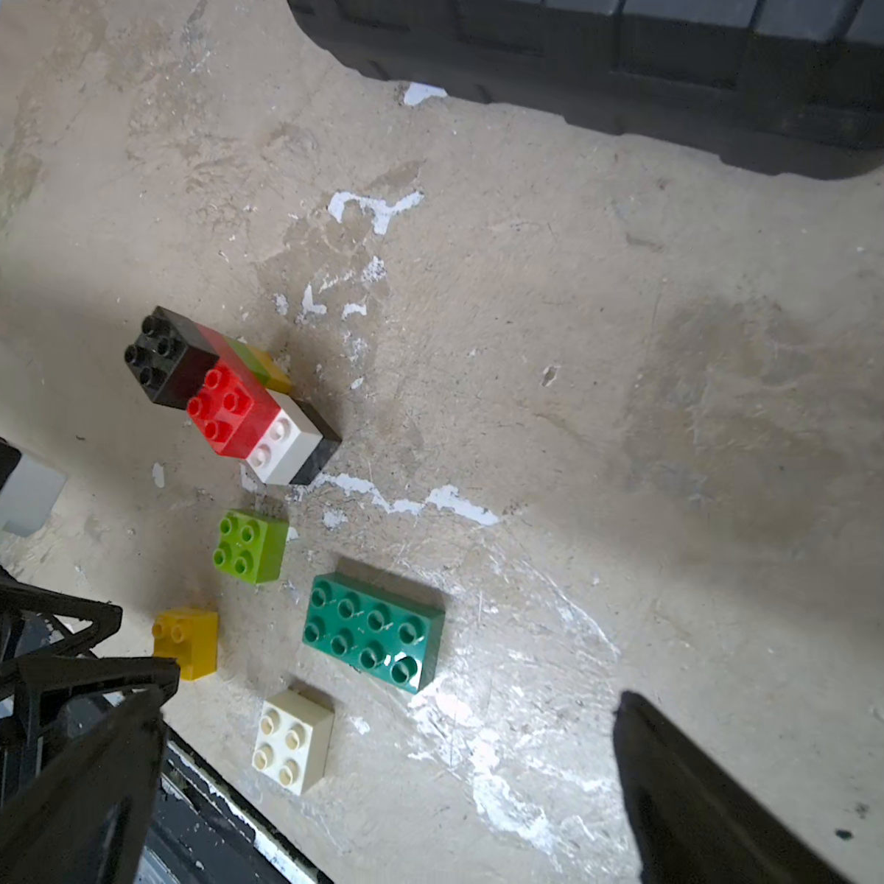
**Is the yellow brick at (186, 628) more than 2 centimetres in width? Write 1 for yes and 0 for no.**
1

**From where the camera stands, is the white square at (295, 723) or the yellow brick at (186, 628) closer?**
white square

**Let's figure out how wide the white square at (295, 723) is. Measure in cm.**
3.6

